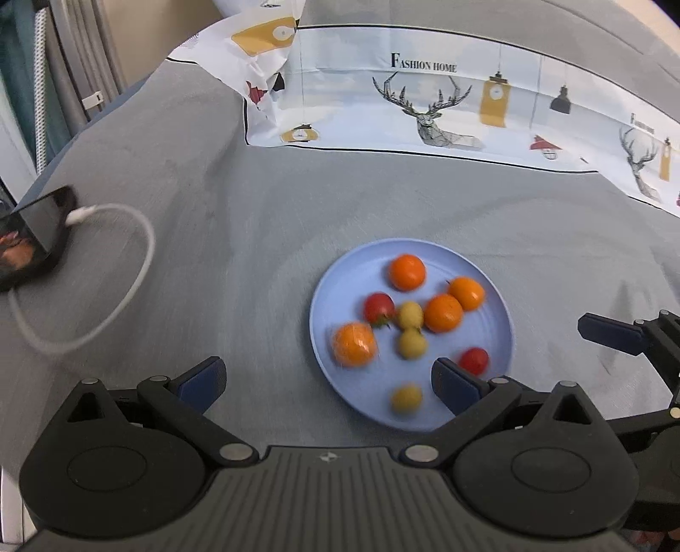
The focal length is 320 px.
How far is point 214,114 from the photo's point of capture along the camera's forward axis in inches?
12.47

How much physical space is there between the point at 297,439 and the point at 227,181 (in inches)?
11.48

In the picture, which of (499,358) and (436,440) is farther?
(499,358)

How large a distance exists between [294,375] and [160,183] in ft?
0.67

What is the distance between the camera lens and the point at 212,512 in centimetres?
4.1

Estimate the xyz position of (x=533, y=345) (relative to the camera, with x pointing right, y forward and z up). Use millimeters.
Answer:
(215, 285, -66)

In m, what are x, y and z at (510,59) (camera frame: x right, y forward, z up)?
(0.344, 0.421, 0.435)

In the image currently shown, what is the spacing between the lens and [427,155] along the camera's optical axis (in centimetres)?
46.7

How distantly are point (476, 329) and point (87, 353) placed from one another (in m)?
0.33

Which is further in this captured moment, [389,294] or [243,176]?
[243,176]

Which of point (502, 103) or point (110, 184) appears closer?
point (110, 184)

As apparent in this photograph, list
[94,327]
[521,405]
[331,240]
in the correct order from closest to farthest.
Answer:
[521,405] → [94,327] → [331,240]

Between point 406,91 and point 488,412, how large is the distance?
0.60 metres

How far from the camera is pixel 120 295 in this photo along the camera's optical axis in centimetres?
17.5

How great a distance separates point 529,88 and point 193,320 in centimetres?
70.2

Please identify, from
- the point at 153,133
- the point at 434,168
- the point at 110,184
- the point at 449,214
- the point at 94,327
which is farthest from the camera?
the point at 434,168

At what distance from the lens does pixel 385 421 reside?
0.746 ft

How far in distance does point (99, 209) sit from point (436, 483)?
22.7cm

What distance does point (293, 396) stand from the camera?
0.853 ft

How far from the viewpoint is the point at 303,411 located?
253 millimetres

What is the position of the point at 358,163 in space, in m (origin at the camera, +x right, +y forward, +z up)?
(0.040, 0.445, 0.179)

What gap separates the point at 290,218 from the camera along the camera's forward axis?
14.92 inches

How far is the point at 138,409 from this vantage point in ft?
0.26
